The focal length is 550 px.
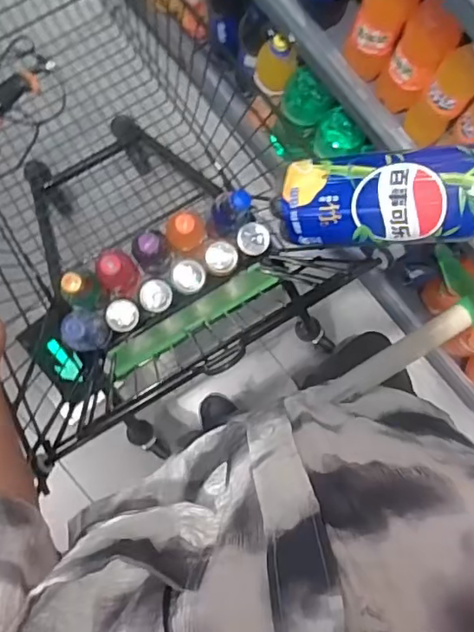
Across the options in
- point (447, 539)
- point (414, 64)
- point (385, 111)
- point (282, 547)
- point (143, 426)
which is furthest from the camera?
point (143, 426)

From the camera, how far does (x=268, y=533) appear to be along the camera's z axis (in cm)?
28.5

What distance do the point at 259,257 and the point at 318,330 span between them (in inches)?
17.75

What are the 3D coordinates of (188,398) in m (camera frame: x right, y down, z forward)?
(-0.127, 0.220, 1.438)

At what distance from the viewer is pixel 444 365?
1386 millimetres

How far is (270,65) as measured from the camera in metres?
1.169

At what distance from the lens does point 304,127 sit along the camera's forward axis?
1232mm

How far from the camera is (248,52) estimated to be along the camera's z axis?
1262 millimetres

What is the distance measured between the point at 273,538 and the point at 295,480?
1.68 inches

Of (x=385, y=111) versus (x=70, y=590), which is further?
(x=385, y=111)

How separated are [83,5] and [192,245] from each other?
0.522 meters

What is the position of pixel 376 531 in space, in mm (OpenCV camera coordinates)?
(69, 107, 261)

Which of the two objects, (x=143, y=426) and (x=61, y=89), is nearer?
(x=61, y=89)

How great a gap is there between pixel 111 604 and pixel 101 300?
70.8 cm

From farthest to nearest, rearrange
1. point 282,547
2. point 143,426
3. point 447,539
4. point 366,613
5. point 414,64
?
point 143,426
point 414,64
point 282,547
point 447,539
point 366,613

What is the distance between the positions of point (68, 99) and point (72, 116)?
1.20 inches

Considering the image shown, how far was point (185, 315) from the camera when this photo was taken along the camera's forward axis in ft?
3.120

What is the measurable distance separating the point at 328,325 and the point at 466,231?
109.4cm

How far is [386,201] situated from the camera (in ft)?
1.211

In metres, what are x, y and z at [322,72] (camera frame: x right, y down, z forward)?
(0.160, -0.447, 1.034)

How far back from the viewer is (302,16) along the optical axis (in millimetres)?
991

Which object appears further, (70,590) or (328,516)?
(70,590)

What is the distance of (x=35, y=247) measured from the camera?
3.472 ft
